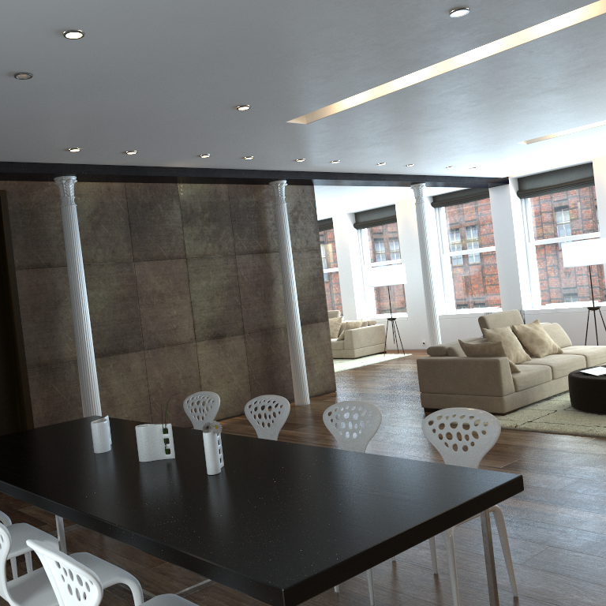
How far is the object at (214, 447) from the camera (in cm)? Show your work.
Edge pixels: (211, 421), (215, 474)
Actual span ≈ 24.1 cm
Span in the image = √((215 − 211)² + (474 − 421)²) = 53 px
Focal length ≈ 700 px
Depth = focal length × actual span ÷ span in the image = 700 × 24.1 ÷ 53 = 318.3 cm
